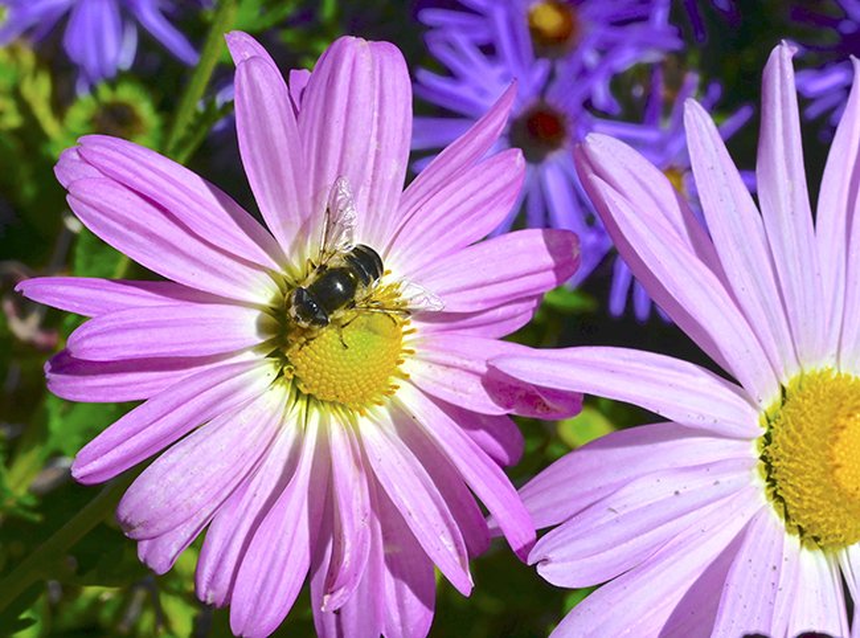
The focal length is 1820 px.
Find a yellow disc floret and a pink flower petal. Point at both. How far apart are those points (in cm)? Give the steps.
Yellow disc floret: pixel (351, 359), depth: about 19.4 cm
Pink flower petal: pixel (790, 208), depth: about 19.7 cm
Gap in the image plane: about 5.0 cm
Depth gap = 19.7 - 19.4 = 0.3 cm
Straight-line distance = sqrt(gap in the image plane^2 + depth gap^2) = sqrt(5.0^2 + 0.3^2) = 5.0 cm
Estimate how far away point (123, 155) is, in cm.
17.8
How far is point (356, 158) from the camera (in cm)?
19.1
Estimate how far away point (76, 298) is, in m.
0.177
